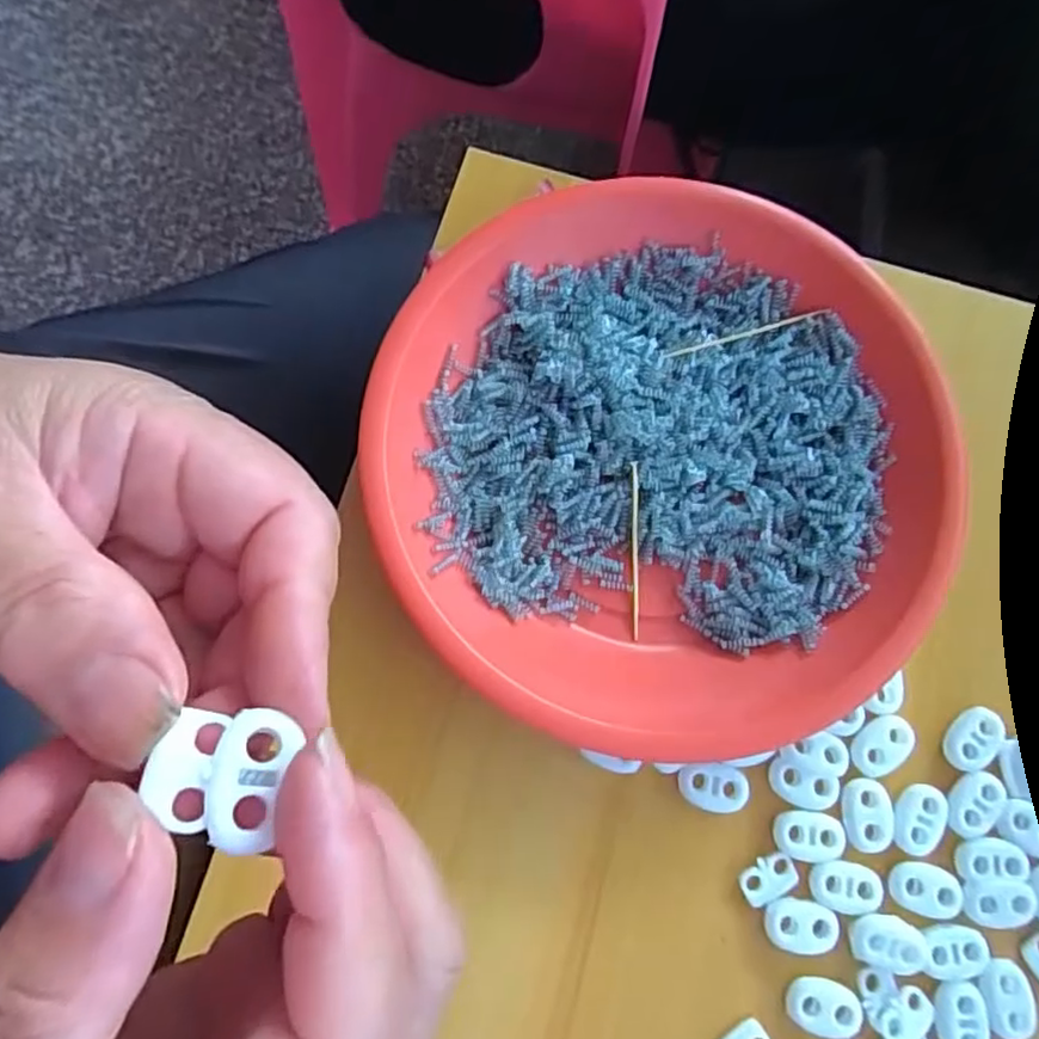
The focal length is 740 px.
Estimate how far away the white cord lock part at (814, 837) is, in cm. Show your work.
Edges: (772, 838), (846, 838)
True span ≈ 2.3 cm
Span in pixels = 846 - 772 = 74 px
Depth = focal length * true span / span in pixels = 740 * 2.3 / 74 = 23.0 cm
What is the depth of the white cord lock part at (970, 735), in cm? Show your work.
Edges: (974, 706), (974, 772)
True span ≈ 2.2 cm
Span in pixels = 772 - 706 = 66 px
Depth = focal length * true span / span in pixels = 740 * 2.2 / 66 = 24.7 cm
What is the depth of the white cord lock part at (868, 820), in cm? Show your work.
Edges: (866, 778), (866, 854)
True span ≈ 2.4 cm
Span in pixels = 854 - 778 = 76 px
Depth = focal length * true span / span in pixels = 740 * 2.4 / 76 = 23.4 cm
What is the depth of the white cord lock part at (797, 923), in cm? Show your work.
Edges: (764, 926), (840, 926)
True span ≈ 2.4 cm
Span in pixels = 840 - 764 = 76 px
Depth = focal length * true span / span in pixels = 740 * 2.4 / 76 = 23.4 cm
